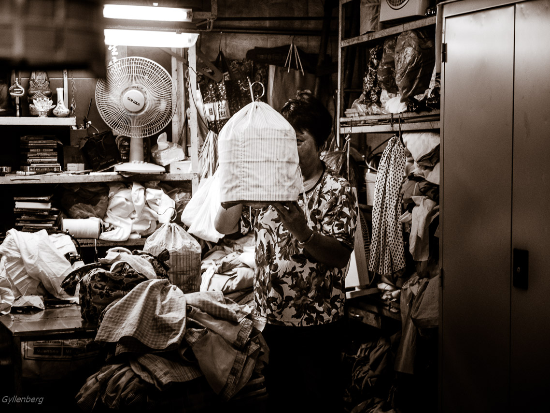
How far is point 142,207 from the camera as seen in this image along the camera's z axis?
4379mm

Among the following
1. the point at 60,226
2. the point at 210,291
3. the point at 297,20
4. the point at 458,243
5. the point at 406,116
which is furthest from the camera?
the point at 297,20

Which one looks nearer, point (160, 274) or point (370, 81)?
point (160, 274)

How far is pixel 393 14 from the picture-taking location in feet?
11.6

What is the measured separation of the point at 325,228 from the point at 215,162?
249 cm

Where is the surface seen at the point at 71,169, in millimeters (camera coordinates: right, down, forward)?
(-1654, -296, 4355)

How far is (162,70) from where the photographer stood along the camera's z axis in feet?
13.4

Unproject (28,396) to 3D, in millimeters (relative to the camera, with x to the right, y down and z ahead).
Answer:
(-918, 709, 1998)

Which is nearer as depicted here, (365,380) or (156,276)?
(156,276)

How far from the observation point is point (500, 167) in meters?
2.42

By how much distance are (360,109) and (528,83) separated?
5.70 ft

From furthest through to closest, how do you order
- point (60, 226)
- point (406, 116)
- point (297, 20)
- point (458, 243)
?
point (297, 20)
point (60, 226)
point (406, 116)
point (458, 243)

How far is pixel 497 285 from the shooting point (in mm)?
2468

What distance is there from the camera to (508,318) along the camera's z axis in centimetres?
241

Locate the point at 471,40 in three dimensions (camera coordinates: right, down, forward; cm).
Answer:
(93, -79, 257)

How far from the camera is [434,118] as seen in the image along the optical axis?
326 cm

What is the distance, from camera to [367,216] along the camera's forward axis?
4.36 metres

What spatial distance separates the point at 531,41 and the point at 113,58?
3.26m

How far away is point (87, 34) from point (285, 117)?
1.80 metres

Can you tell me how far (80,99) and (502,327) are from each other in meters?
3.82

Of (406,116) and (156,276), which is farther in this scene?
(406,116)

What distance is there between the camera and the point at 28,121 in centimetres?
413

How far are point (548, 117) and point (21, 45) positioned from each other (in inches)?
82.9
